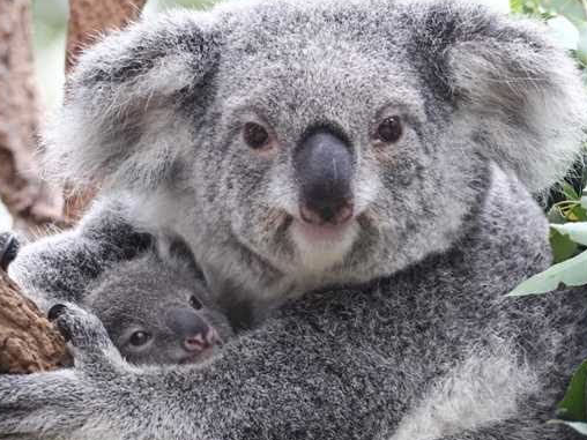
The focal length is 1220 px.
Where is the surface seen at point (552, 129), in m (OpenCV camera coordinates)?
(0.69, -0.24, 3.23)

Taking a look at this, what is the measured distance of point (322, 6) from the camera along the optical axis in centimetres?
320

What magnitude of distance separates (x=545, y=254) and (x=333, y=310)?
0.60 m

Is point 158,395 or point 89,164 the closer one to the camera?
point 158,395

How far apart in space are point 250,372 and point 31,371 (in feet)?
1.73

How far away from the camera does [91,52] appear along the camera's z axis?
328cm

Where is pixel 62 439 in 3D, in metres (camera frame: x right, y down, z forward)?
(-0.51, 0.48, 2.67)

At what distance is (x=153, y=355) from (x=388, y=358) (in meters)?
0.63

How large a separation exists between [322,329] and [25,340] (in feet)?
2.49

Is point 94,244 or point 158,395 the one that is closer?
point 158,395

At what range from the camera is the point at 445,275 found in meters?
3.16

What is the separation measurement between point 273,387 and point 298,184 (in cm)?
49

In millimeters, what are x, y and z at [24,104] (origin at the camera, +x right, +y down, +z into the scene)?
(-984, -423, 4501)

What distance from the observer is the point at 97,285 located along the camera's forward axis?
3.34 metres

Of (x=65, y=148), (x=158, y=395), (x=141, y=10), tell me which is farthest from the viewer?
(x=141, y=10)

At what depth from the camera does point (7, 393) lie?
8.53ft

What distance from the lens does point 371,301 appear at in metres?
3.10

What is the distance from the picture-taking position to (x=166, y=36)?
3215 mm

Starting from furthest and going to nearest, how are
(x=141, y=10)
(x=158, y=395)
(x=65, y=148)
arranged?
1. (x=141, y=10)
2. (x=65, y=148)
3. (x=158, y=395)

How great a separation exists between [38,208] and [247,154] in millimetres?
1565

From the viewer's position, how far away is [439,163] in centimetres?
312

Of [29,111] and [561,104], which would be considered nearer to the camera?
[561,104]

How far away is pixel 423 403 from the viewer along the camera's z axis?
9.93 feet
